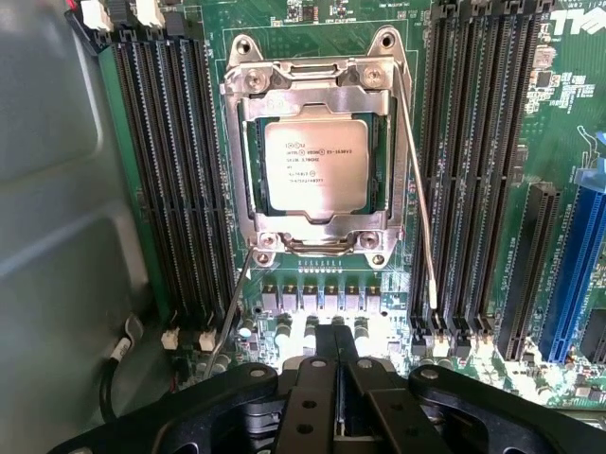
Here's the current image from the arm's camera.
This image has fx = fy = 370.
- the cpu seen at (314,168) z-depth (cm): 15.9
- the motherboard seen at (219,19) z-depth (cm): 14.6
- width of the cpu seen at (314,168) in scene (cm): 4.4
